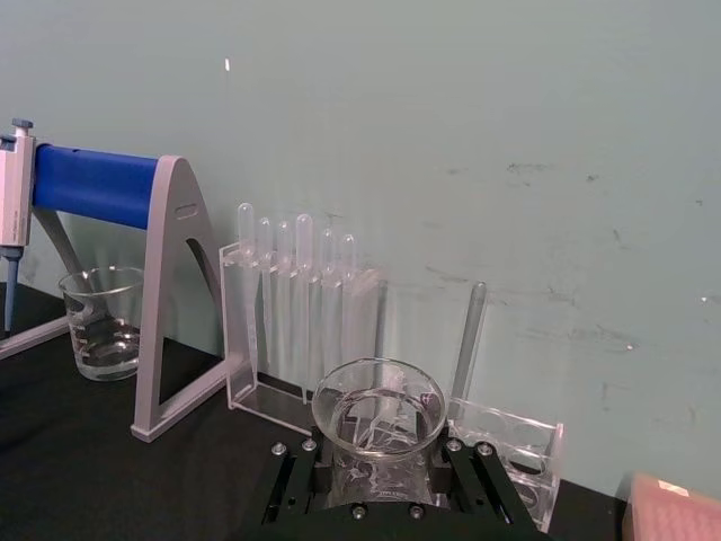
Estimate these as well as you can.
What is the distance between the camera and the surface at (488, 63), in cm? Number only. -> 33.8
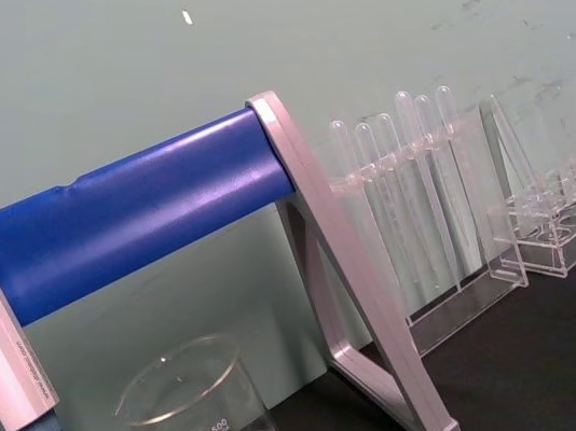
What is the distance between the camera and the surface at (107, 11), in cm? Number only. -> 38.3
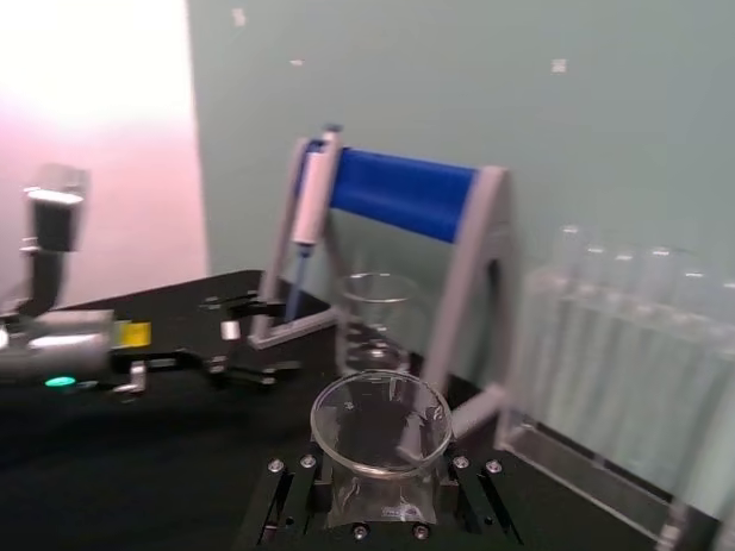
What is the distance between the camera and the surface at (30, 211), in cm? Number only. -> 25.9
